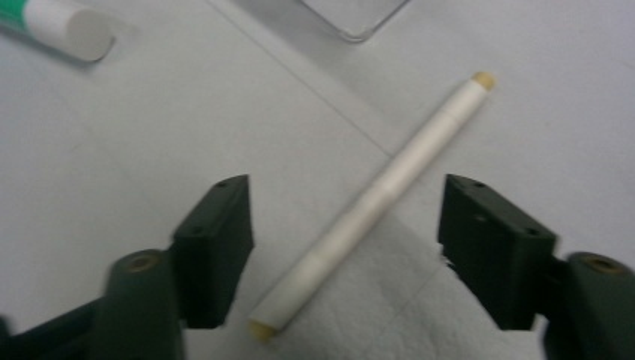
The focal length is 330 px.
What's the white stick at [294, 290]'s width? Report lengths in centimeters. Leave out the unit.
1.2
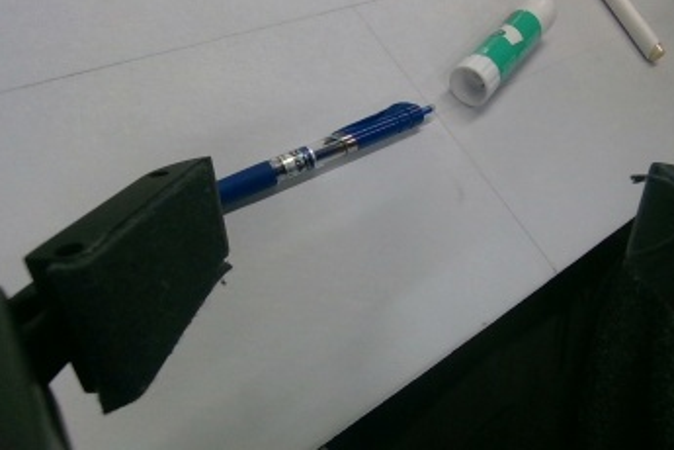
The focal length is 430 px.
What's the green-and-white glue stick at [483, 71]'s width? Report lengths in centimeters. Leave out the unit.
2.2
